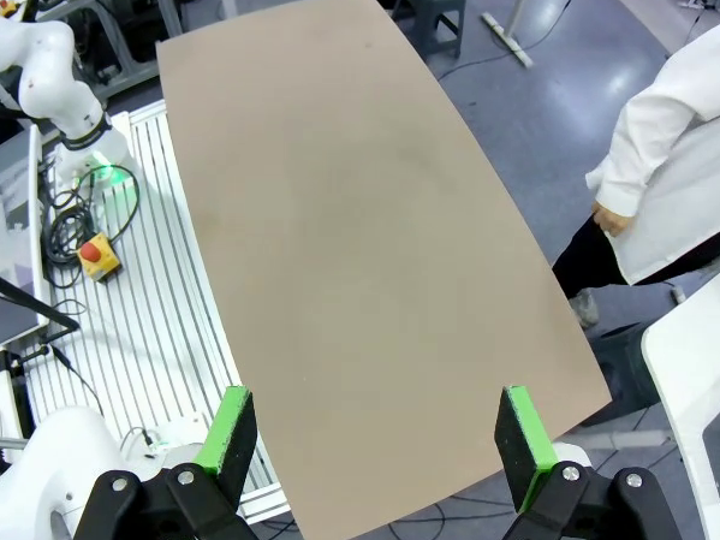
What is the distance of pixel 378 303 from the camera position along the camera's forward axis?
29.18 inches

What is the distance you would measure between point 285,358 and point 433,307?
10.48 inches

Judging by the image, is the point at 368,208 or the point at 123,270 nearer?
the point at 368,208

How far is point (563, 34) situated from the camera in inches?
94.31

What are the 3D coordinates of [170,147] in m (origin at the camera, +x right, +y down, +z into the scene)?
(-0.480, -0.313, 1.003)

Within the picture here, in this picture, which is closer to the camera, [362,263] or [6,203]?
[362,263]

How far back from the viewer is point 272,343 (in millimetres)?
708

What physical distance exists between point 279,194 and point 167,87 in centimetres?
42.8

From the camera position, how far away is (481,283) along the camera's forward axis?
0.77 meters

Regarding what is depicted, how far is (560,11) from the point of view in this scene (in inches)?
98.44

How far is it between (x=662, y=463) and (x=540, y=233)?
3.968 ft

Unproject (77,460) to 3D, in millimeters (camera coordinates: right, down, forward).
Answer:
(-346, 228, 416)

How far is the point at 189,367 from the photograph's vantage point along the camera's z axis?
0.82 meters

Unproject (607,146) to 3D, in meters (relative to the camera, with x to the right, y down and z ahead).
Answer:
(1.352, -0.689, 2.055)

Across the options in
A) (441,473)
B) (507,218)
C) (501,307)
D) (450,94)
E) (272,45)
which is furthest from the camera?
(450,94)

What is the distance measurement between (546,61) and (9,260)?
2.74m

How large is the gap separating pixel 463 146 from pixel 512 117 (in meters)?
1.43

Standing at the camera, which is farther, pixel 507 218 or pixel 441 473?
pixel 507 218

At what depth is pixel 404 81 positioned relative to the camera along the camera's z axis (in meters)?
0.93

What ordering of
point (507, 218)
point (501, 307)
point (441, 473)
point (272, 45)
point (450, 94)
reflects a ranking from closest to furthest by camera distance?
point (441, 473) → point (501, 307) → point (507, 218) → point (272, 45) → point (450, 94)

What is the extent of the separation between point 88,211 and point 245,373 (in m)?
0.60

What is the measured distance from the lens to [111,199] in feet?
3.08

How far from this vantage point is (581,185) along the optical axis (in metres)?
1.94
